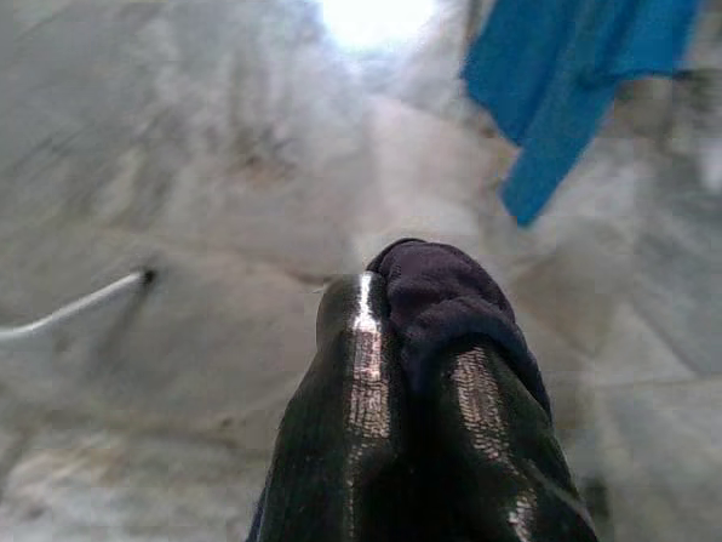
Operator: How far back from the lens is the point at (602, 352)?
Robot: 807mm
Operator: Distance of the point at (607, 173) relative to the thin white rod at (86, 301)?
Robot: 974mm
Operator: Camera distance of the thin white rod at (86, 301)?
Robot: 757mm
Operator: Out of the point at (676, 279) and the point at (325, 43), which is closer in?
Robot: the point at (676, 279)
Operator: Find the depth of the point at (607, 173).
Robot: 978mm
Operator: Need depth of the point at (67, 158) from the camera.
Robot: 977mm
